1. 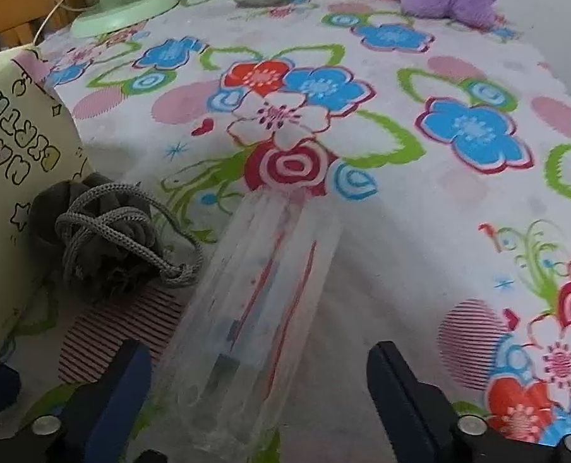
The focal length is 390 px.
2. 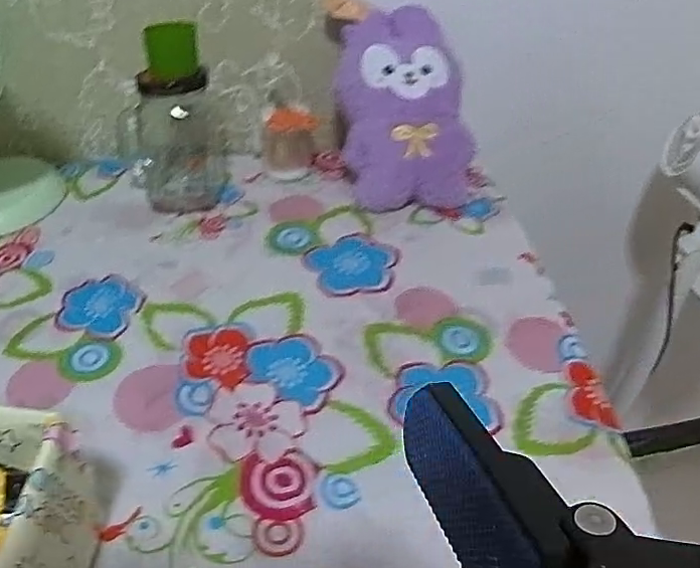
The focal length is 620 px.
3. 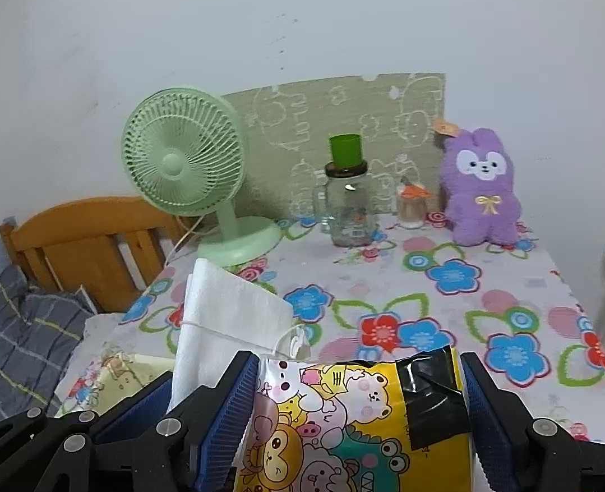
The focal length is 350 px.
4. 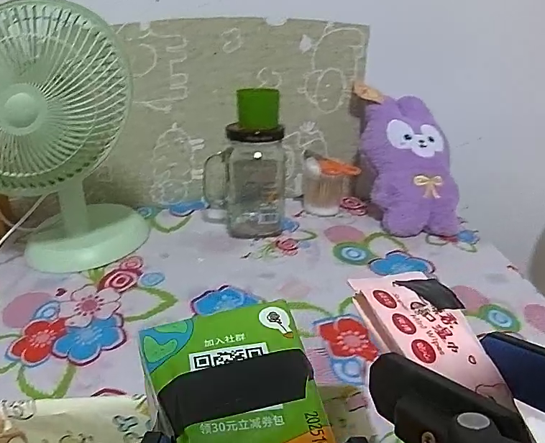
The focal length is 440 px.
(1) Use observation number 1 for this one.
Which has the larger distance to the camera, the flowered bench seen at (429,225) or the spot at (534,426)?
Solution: the flowered bench seen at (429,225)
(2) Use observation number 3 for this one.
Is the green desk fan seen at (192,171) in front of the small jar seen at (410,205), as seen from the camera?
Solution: yes
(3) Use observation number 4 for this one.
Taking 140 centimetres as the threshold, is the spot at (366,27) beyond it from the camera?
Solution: no
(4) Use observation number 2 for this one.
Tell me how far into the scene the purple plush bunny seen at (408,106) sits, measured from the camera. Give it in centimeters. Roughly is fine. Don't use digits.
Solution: sixty centimetres
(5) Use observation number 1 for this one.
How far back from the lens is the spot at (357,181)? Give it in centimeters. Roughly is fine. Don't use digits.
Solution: twenty centimetres
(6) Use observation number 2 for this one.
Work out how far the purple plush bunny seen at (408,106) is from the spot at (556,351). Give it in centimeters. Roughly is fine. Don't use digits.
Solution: twenty-eight centimetres
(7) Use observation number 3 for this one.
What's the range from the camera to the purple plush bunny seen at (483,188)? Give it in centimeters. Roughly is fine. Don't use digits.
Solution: fifty-one centimetres
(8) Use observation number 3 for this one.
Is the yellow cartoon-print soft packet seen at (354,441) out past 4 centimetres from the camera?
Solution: yes
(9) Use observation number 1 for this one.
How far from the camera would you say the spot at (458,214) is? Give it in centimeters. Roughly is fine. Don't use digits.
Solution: eighteen centimetres
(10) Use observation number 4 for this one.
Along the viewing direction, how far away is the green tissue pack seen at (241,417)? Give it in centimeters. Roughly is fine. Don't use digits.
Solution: eleven centimetres
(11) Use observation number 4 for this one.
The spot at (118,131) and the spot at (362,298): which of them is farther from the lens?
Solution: the spot at (118,131)
